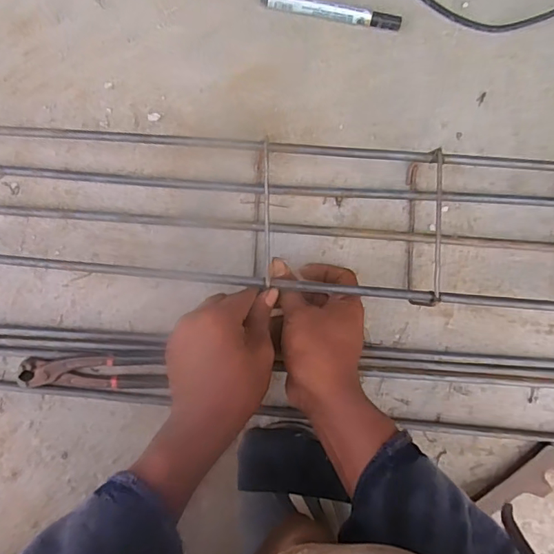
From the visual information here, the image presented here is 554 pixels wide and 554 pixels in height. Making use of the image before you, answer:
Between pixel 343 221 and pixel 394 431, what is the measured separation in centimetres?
22.0

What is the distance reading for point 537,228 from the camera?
20.81 inches

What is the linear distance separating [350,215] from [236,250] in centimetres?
12.5

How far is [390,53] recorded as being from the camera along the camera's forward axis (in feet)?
1.709

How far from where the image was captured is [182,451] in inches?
14.12

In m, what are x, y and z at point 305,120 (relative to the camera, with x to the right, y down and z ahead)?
(0.030, -0.163, 0.520)

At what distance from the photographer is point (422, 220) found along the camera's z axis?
0.525m

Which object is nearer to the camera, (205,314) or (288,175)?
(205,314)

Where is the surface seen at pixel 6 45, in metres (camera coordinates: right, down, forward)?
(-0.286, -0.245, 0.519)

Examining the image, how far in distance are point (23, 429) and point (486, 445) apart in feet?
1.600

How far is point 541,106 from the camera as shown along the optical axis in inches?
20.77

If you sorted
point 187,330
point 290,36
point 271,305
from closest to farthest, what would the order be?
point 187,330, point 271,305, point 290,36

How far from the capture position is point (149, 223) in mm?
517

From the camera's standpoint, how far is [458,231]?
1.723 ft

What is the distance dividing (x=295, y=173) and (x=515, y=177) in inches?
8.91

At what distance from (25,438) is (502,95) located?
616 millimetres

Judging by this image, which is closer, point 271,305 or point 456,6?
point 271,305

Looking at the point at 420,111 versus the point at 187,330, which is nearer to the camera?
the point at 187,330

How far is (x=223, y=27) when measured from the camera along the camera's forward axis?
51.3 centimetres

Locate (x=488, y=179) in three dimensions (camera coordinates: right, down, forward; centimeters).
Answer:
(21.8, -10.1, 52.1)

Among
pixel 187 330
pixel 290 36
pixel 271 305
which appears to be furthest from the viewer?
pixel 290 36

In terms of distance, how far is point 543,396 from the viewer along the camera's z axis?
1.738 feet

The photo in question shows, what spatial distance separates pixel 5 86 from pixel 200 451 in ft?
1.419
